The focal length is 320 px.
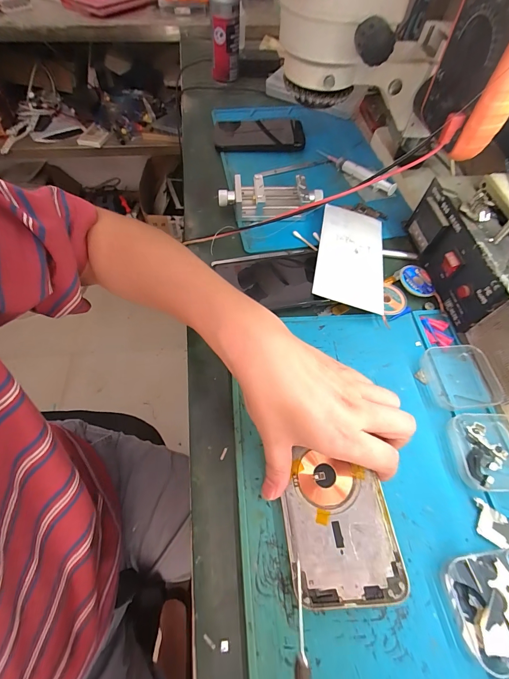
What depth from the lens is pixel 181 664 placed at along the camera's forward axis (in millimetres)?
673

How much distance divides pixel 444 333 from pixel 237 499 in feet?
0.897

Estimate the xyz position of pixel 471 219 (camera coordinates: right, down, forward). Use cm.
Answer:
(21.8, -12.2, 32.4)

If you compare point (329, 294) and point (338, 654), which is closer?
point (338, 654)

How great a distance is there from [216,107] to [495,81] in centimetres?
46.2

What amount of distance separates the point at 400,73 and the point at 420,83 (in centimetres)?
2.7

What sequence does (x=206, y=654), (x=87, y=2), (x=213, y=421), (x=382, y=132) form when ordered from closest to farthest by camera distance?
(x=206, y=654) → (x=213, y=421) → (x=382, y=132) → (x=87, y=2)

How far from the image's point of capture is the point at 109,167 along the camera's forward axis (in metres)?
1.268

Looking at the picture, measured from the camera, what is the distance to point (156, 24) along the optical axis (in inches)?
26.30

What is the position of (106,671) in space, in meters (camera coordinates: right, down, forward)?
(-0.188, 0.418, 0.427)

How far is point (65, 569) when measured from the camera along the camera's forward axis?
0.298m

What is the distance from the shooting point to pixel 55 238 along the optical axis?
0.244 metres

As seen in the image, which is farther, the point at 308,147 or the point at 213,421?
the point at 308,147

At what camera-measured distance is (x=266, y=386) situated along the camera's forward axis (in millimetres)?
217

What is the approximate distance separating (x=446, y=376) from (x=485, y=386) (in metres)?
0.037

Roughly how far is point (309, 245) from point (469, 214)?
0.559ft

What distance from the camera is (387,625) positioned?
241 mm

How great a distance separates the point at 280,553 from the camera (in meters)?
0.256

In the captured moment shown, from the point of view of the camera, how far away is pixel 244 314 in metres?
0.231

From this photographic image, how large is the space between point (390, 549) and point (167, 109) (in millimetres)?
1157

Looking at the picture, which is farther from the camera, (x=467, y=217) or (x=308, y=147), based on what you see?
(x=308, y=147)

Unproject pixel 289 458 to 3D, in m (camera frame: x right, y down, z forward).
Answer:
(0.027, 0.091, 0.256)

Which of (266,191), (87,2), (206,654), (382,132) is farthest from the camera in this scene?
(87,2)
